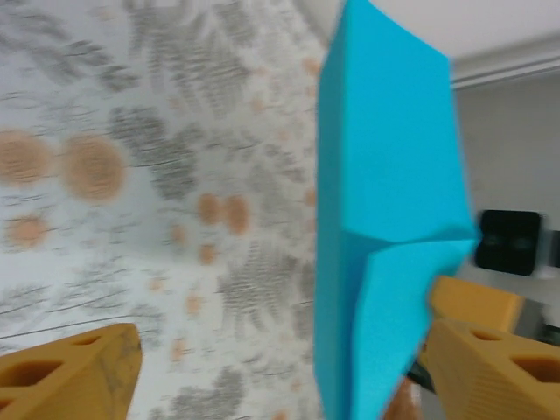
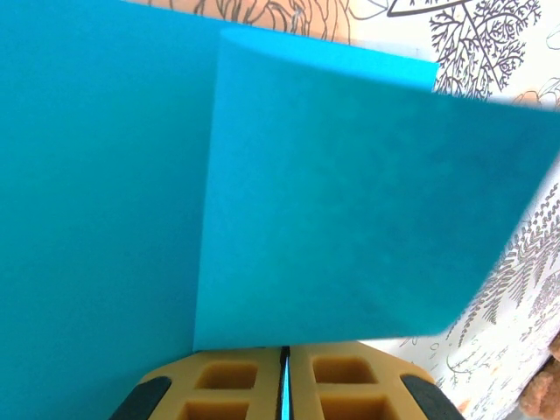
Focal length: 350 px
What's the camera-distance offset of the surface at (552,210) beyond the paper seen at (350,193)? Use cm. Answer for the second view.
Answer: It's 12.6 cm farther away.
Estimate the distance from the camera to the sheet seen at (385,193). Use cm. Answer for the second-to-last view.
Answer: That's 14.4 cm.
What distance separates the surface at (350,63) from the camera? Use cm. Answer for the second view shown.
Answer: Roughly 6.6 cm from the viewpoint.
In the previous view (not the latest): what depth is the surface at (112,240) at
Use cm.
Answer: Roughly 21.9 cm from the viewpoint.
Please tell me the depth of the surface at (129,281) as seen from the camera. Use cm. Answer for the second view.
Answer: About 6.0 cm.
